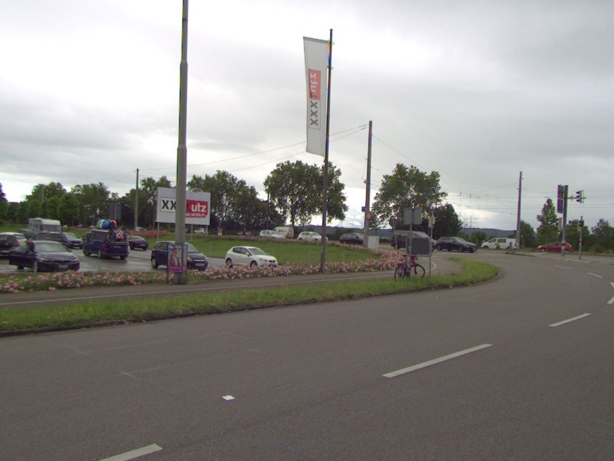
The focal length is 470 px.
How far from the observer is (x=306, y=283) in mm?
16611

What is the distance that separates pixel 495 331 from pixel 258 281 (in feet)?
30.5

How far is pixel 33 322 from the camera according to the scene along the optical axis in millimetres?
7871

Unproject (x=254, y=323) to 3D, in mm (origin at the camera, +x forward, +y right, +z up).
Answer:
(9148, -1033, -1751)

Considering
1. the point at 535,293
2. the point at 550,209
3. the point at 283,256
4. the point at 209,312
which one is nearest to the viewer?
the point at 209,312

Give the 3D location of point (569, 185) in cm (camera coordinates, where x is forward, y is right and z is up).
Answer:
(4518, 2337, 385)

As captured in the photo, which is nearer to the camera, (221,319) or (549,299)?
(221,319)

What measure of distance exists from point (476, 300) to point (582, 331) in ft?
16.6

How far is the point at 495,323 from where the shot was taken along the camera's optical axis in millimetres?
9938

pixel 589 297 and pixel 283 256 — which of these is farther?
pixel 283 256

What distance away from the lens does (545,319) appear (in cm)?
1060

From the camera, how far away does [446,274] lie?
71.0ft

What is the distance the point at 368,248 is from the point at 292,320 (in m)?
31.1

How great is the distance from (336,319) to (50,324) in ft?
18.0

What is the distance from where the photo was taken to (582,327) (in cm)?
965

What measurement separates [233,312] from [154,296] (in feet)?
6.48

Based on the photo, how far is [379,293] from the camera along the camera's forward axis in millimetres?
15420

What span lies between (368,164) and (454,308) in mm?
34977

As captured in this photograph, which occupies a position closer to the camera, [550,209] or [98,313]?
[98,313]

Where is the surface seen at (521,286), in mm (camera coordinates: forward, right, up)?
(18890, 8084, -2079)

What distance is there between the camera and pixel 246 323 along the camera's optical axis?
915cm

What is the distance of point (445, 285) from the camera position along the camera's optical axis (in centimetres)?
1870

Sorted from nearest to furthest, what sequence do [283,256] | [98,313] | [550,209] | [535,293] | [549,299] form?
[98,313] < [549,299] < [535,293] < [283,256] < [550,209]
